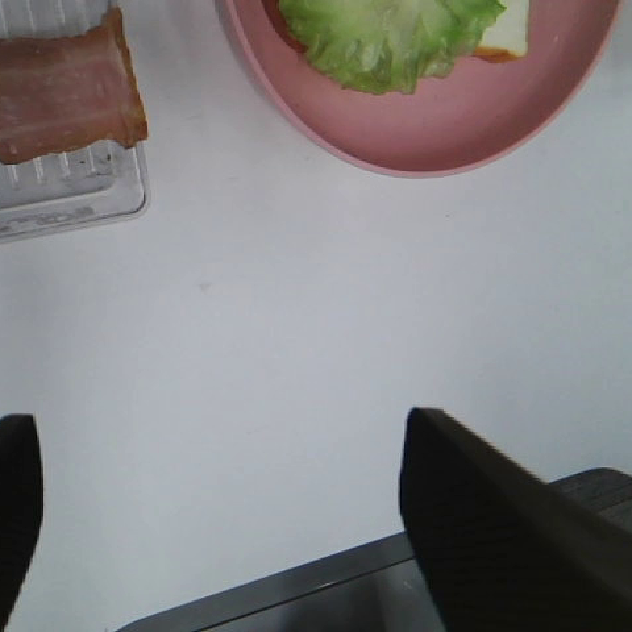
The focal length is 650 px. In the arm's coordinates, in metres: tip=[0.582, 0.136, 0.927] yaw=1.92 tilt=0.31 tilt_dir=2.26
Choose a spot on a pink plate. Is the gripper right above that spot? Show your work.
Pink plate: at (464, 119)
Where the gripper would land: (91, 249)
Offset right in the picture ~ 0.189 m
Offset up in the picture ~ 0.061 m
Picture right, in the arm's axes = (cos(yaw), sin(yaw)) = (cos(1.92), sin(1.92)) = (-0.342, 0.940)
Picture up, in the arm's axes = (-sin(yaw), cos(yaw)) = (-0.940, -0.342)
Move = offset right * picture right + offset up * picture up = 0.189 * (-0.342, 0.940) + 0.061 * (-0.940, -0.342) = (-0.122, 0.157) m
Goal = tip + move = (0.582, 0.136) + (-0.122, 0.157) = (0.460, 0.293) m
Distance to move = sqrt((-0.122)**2 + 0.157**2) = 0.199 m
Lined up (within 0.02 m)? 0.199 >= 0.02, so no
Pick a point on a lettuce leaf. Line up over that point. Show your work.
Lettuce leaf: at (375, 46)
Where the gripper would land: (91, 249)
Offset right in the picture ~ 0.126 m
Offset up in the picture ~ 0.091 m
Picture right, in the arm's axes = (cos(yaw), sin(yaw)) = (cos(1.92), sin(1.92)) = (-0.342, 0.940)
Picture up, in the arm's axes = (-sin(yaw), cos(yaw)) = (-0.940, -0.342)
Move = offset right * picture right + offset up * picture up = 0.126 * (-0.342, 0.940) + 0.091 * (-0.940, -0.342) = (-0.129, 0.087) m
Goal = tip + move = (0.582, 0.136) + (-0.129, 0.087) = (0.453, 0.223) m
Distance to move = sqrt((-0.129)**2 + 0.087**2) = 0.156 m
Already lined up (within 0.02 m)? 0.156 >= 0.02, so no
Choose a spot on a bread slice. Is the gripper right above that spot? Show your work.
Bread slice: at (504, 38)
Where the gripper would land: (91, 249)
Offset right in the picture ~ 0.195 m
Offset up in the picture ~ 0.098 m
Picture right, in the arm's axes = (cos(yaw), sin(yaw)) = (cos(1.92), sin(1.92)) = (-0.342, 0.940)
Picture up, in the arm's axes = (-sin(yaw), cos(yaw)) = (-0.940, -0.342)
Move = offset right * picture right + offset up * picture up = 0.195 * (-0.342, 0.940) + 0.098 * (-0.940, -0.342) = (-0.159, 0.150) m
Goal = tip + move = (0.582, 0.136) + (-0.159, 0.150) = (0.423, 0.286) m
Distance to move = sqrt((-0.159)**2 + 0.150**2) = 0.219 m
Lined up (within 0.02 m)? 0.219 >= 0.02, so no
